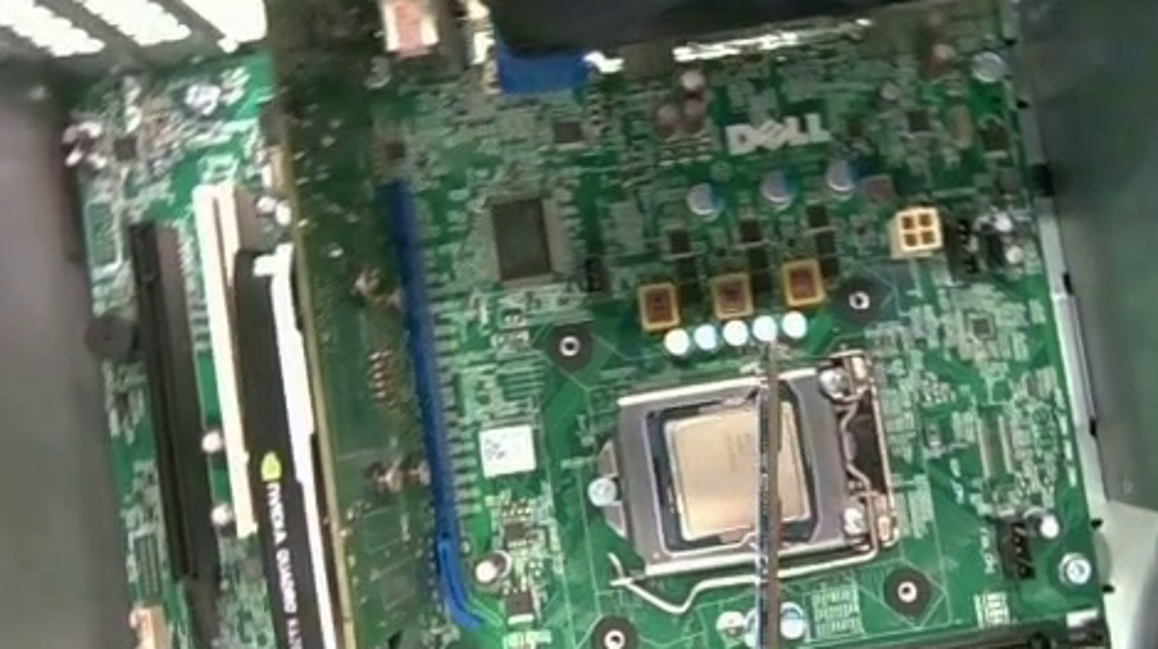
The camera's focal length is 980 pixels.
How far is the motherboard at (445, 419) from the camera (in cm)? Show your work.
Actual size: about 24.5 cm
Edges: (113, 460), (1059, 345)
Size in pixels = sqrt((1059 - 113)^2 + (460 - 345)^2) = 953 px
Depth = focal length * actual size / size in pixels = 980 * 24.5 / 953 = 25.2 cm
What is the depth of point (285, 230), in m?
0.246
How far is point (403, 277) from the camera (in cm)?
23.8
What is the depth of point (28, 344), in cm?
22.9
